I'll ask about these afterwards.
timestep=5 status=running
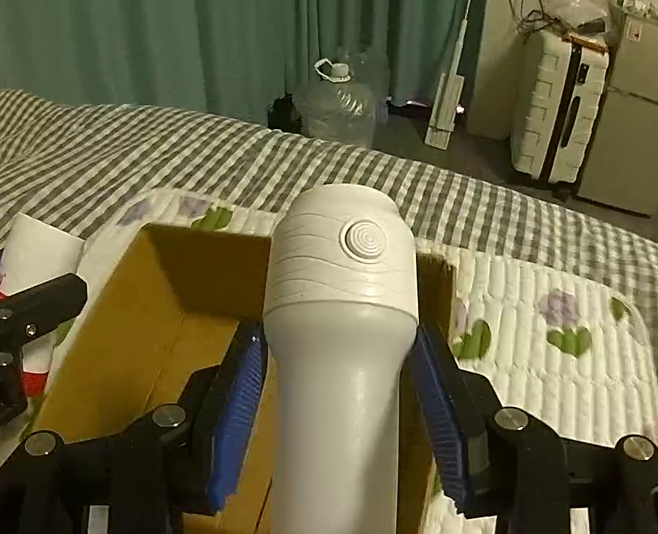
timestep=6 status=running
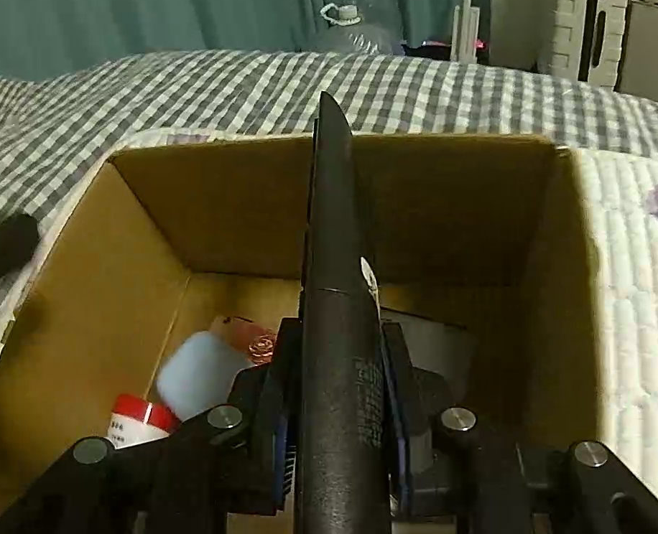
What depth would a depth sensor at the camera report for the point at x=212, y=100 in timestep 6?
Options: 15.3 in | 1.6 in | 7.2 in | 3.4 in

15.3 in

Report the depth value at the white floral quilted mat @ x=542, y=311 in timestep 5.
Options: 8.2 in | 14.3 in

14.3 in

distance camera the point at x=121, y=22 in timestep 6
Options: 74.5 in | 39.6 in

39.6 in

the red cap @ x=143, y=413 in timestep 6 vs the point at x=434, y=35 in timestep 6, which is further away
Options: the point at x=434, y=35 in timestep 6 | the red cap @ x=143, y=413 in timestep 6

the point at x=434, y=35 in timestep 6

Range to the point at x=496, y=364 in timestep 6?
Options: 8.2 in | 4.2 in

8.2 in

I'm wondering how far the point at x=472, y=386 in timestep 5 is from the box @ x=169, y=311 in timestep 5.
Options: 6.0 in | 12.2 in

12.2 in

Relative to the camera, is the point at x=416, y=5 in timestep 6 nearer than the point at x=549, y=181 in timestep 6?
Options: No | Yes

No

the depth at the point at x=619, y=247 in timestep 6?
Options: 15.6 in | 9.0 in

9.0 in

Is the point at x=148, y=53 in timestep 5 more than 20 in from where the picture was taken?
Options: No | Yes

Yes

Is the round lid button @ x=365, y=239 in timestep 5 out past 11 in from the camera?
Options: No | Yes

No

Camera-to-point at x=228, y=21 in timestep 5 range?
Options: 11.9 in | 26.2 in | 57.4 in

57.4 in

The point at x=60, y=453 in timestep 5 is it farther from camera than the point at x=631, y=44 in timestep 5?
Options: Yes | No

No

